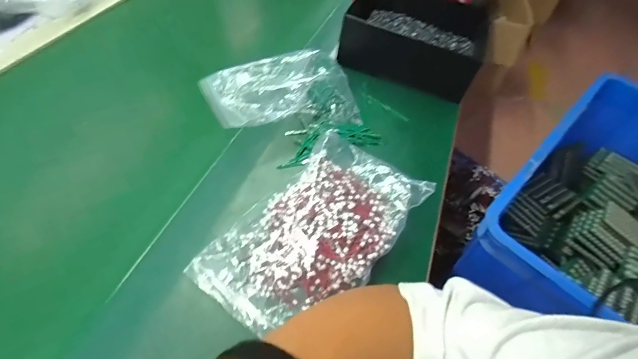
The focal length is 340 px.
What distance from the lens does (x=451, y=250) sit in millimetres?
816

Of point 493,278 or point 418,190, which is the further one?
point 493,278

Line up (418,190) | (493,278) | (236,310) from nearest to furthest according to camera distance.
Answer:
(236,310), (418,190), (493,278)

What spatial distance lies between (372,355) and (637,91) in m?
0.92

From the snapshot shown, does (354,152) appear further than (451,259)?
No

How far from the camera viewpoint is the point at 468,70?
52.8 centimetres

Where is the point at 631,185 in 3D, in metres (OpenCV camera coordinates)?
(0.667, 0.013, 0.721)

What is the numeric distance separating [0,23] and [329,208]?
2.322ft

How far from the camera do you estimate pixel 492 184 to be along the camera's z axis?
3.136 ft

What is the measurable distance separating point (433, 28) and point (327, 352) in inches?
24.63

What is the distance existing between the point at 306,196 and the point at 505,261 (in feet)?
1.04

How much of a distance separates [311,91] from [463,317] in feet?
1.23

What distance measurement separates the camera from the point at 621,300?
0.48 metres

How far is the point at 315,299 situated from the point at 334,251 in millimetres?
54

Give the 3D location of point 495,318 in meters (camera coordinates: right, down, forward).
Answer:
(0.121, 0.096, 0.236)

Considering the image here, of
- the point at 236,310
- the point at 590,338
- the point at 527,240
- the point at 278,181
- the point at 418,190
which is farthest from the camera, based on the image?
the point at 527,240

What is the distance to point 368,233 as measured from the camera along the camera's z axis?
368 mm

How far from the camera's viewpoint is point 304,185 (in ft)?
1.29

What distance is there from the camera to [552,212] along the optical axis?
72.8cm

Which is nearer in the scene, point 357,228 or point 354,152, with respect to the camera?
point 357,228

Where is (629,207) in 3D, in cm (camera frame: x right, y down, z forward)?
(64.9, 5.8, 70.7)

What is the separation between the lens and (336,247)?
0.35m

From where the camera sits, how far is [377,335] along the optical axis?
0.26 meters
